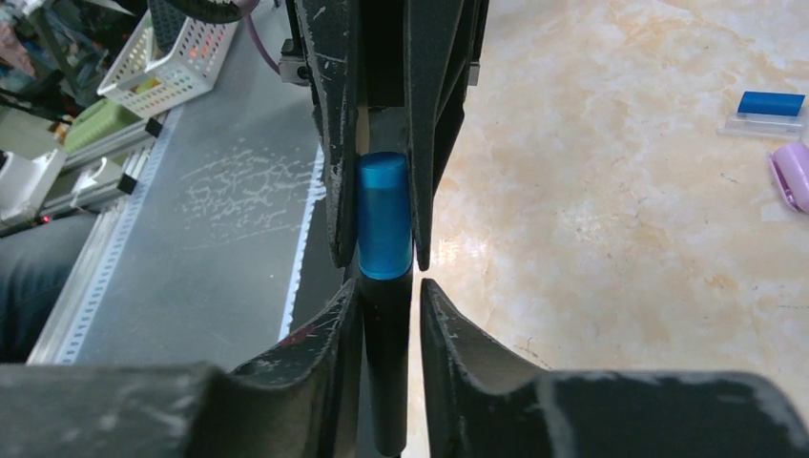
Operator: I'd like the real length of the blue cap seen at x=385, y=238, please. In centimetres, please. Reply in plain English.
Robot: The object referred to as the blue cap seen at x=385, y=238 is roughly 3.6 centimetres long.
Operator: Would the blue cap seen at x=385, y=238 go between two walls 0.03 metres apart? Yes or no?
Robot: Yes
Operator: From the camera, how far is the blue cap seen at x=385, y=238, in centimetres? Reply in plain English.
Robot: Measured from the camera, the blue cap seen at x=385, y=238 is 11.4 centimetres away.
